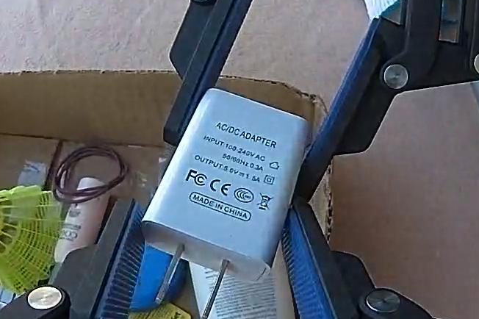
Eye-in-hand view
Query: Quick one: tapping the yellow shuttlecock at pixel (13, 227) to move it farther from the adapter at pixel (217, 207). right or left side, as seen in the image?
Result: Right
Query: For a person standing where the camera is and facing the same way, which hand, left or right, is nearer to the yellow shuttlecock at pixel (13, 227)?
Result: Left
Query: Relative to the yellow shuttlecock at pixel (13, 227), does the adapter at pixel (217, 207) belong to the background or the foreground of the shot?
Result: The foreground
